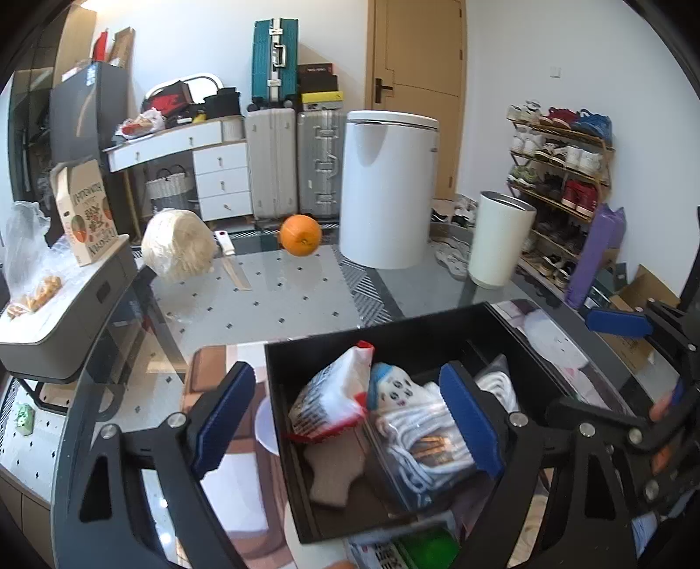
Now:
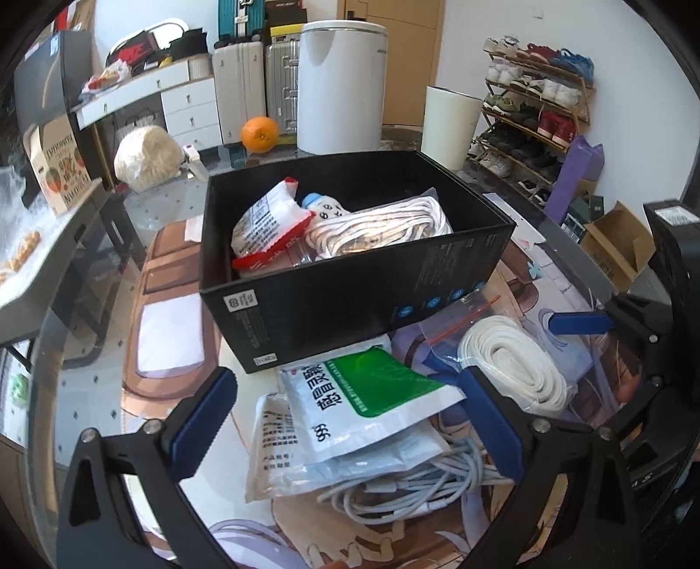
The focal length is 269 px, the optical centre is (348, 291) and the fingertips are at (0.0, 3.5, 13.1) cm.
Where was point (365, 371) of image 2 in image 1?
[436, 561]
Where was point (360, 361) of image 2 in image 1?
[431, 550]
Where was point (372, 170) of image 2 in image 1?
[440, 330]
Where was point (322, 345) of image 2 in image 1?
[391, 527]
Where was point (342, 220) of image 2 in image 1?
[417, 410]
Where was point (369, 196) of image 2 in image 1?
[433, 354]
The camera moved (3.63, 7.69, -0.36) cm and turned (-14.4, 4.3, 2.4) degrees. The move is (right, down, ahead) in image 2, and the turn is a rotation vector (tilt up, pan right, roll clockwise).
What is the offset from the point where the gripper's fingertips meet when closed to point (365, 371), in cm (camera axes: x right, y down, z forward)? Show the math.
In image 1: (436, 561)
Lens distortion: too large to triangulate
Depth ~ 12.4 cm
Right of the camera = (x - centre x) * depth / focal length = (365 - 348) * 12.4 / 269 = 0.8 cm
Down from the camera = (y - centre y) * depth / focal length = (371 - 291) * 12.4 / 269 = 3.7 cm
Offset = (right, down, depth) - fingertips = (0.8, 3.7, 12.4) - (0.0, 3.5, 13.1) = (0.8, 0.2, -0.7) cm
Between the fingers? yes
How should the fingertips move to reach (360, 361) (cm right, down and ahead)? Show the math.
In image 1: (431, 550)
Lens distortion: too large to triangulate
Depth ~ 13.4 cm
Right of the camera = (x - centre x) * depth / focal length = (360 - 348) * 13.4 / 269 = 0.6 cm
Down from the camera = (y - centre y) * depth / focal length = (361 - 291) * 13.4 / 269 = 3.5 cm
Offset = (right, down, depth) - fingertips = (0.6, 3.5, 13.4) - (0.0, 3.5, 13.1) = (0.6, 0.0, 0.3) cm
Between the fingers? yes
